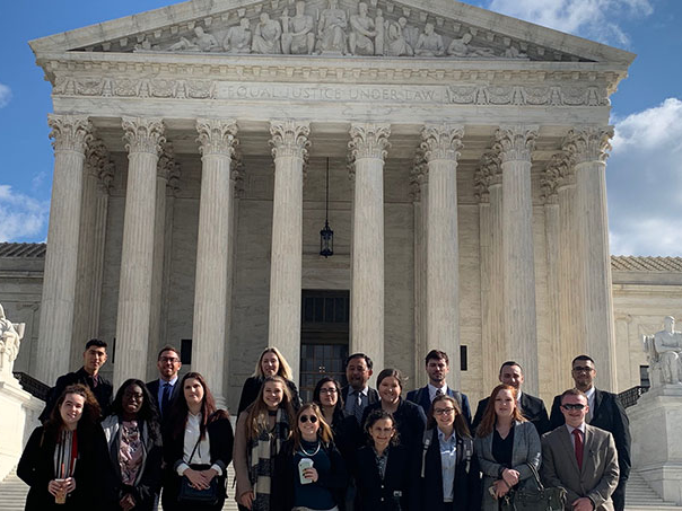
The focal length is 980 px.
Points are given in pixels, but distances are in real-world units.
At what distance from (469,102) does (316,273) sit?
350 inches

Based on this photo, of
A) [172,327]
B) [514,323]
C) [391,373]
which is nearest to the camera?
[391,373]

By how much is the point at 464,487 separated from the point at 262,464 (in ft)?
7.40

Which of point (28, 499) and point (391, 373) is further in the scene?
point (391, 373)

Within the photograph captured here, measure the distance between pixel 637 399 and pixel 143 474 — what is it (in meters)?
17.4

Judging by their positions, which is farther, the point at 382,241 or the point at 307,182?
the point at 307,182

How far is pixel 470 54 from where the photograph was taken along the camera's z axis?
31.2 metres

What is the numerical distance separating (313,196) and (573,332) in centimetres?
1099

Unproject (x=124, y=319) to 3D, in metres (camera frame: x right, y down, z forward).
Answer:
(-6.40, 1.91, 28.88)

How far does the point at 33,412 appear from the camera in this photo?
24296mm

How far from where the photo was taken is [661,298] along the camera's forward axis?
37910 millimetres

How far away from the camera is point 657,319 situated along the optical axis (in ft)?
124

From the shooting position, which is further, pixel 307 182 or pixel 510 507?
pixel 307 182

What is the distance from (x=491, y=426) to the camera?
36.5 ft

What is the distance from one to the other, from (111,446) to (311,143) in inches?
885

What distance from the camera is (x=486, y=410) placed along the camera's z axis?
11.4 metres

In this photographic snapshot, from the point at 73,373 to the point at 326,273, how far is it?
2420 cm

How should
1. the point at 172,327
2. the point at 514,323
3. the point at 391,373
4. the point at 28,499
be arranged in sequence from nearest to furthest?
the point at 28,499, the point at 391,373, the point at 514,323, the point at 172,327

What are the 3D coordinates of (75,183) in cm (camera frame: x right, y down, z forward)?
(-810, -220, 2967)

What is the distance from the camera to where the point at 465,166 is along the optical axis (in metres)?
36.1

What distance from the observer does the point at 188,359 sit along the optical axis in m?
34.2

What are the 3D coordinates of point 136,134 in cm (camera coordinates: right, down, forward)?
(-632, -373, 3012)

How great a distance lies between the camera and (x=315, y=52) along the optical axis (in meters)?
31.1
